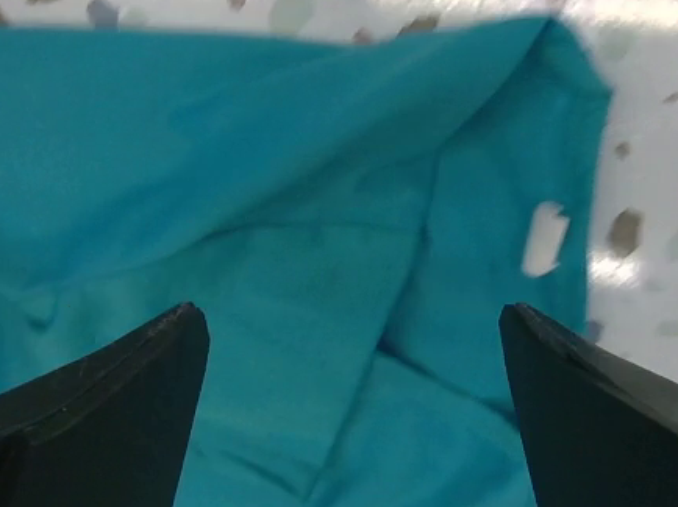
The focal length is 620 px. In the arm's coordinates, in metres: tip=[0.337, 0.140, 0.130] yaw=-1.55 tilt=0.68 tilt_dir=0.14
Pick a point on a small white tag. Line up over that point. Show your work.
Small white tag: pixel (549, 228)
Where the gripper would land: (382, 230)
Error right in the picture: about 0.069 m
Error up in the picture: about 0.002 m
Picture right, in the arm's axes = (cos(yaw), sin(yaw)) = (cos(-1.55), sin(-1.55)) = (0.021, -1.000)
Picture up, in the arm's axes = (-sin(yaw), cos(yaw)) = (1.000, 0.021)
Move = error right * picture right + error up * picture up = 0.069 * (0.021, -1.000) + 0.002 * (1.000, 0.021) = (0.003, -0.069) m
Goal = tip + move = (0.337, 0.140) + (0.003, -0.069) = (0.340, 0.071) m
Distance to move = sqrt(0.003^2 + (-0.069)^2) = 0.069 m
Lined up to begin with (within 0.02 m)? 0.069 >= 0.02, so no
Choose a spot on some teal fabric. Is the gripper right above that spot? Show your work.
Teal fabric: pixel (55, 186)
Where the gripper would land: (382, 230)
Error right in the picture: about -0.145 m
Error up in the picture: about 0.018 m
Picture right, in the arm's axes = (cos(yaw), sin(yaw)) = (cos(-1.55), sin(-1.55)) = (0.021, -1.000)
Picture up, in the arm's axes = (-sin(yaw), cos(yaw)) = (1.000, 0.021)
Move = error right * picture right + error up * picture up = -0.145 * (0.021, -1.000) + 0.018 * (1.000, 0.021) = (0.015, 0.145) m
Goal = tip + move = (0.337, 0.140) + (0.015, 0.145) = (0.352, 0.285) m
Distance to move = sqrt(0.015^2 + 0.145^2) = 0.146 m
Lined up (within 0.02 m)? 0.146 >= 0.02, so no
